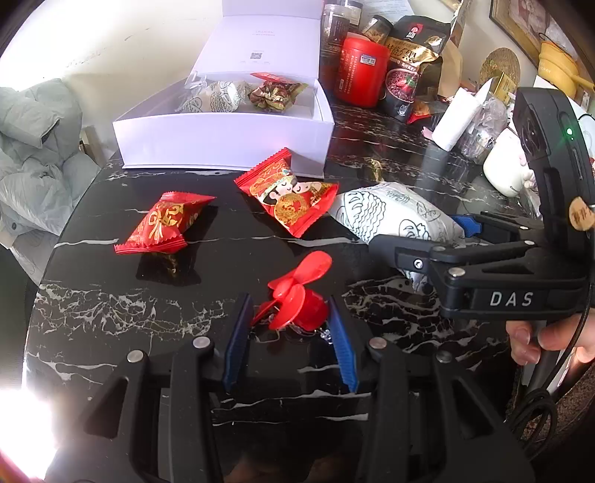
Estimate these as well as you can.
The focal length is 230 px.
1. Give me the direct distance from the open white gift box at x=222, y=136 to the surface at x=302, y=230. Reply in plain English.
I get 112mm.
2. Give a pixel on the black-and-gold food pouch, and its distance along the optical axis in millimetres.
x=413, y=70, 329mm
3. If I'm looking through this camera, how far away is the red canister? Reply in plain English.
The depth is 348mm.
